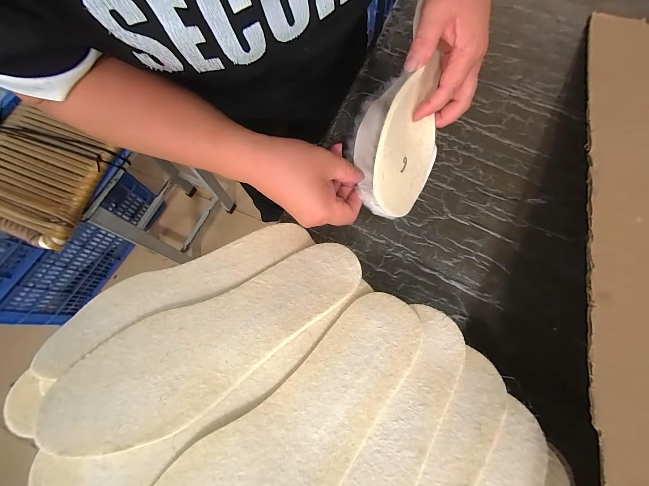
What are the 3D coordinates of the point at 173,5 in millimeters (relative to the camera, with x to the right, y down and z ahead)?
(-97, -153, 179)

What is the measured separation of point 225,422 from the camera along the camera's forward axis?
0.20m

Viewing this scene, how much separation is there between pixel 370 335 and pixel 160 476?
0.577 ft

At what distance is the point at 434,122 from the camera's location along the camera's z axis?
0.31 metres

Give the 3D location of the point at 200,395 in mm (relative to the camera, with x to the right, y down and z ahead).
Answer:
(-94, 116, 210)

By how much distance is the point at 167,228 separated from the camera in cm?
117.5

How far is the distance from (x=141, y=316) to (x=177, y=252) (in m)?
0.77

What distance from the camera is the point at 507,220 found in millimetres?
327

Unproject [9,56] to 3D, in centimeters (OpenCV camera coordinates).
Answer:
(-21.9, -13.0, 19.3)

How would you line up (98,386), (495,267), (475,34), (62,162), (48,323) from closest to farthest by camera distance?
(98,386)
(475,34)
(495,267)
(62,162)
(48,323)

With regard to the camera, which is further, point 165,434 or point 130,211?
point 130,211

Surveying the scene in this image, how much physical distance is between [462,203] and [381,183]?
0.13m

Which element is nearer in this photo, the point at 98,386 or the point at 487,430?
the point at 487,430

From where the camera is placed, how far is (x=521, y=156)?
1.156 ft

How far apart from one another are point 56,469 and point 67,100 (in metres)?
0.28

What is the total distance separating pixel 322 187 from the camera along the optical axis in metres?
0.25

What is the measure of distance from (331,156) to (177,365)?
220mm

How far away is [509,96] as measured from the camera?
1.240 ft

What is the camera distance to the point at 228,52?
21.8cm

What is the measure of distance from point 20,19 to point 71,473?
0.30 m

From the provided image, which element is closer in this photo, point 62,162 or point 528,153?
point 528,153

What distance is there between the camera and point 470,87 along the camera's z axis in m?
0.29

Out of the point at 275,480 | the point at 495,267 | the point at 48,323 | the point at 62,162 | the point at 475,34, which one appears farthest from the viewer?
the point at 48,323
